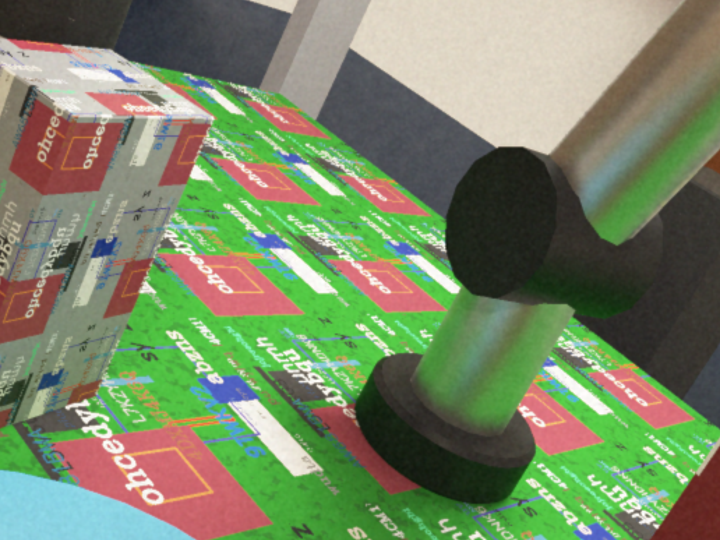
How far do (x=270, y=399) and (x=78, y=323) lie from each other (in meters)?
0.16

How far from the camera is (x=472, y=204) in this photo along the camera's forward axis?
22.66 inches

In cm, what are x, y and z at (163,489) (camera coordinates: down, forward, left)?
(10.4, 48.5, 9.3)

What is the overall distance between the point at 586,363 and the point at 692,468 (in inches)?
5.57

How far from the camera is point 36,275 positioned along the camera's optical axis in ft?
1.41

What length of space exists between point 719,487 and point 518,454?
272 millimetres

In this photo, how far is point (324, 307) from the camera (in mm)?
754

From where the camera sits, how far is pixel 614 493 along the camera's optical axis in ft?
2.28

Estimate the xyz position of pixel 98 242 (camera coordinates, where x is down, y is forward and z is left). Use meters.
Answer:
(-0.012, 0.451, 0.115)

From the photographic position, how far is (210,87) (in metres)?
1.15

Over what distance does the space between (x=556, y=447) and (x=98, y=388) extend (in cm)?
34.3

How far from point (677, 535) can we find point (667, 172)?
23.2 cm

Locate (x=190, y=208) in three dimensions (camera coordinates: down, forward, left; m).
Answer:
(-0.049, 0.808, 0.135)

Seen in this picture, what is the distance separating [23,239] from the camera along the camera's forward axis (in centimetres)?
41.0

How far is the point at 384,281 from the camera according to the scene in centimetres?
85.8

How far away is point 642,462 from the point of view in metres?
0.76

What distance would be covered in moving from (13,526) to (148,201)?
151 millimetres

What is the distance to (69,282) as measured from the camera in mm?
450
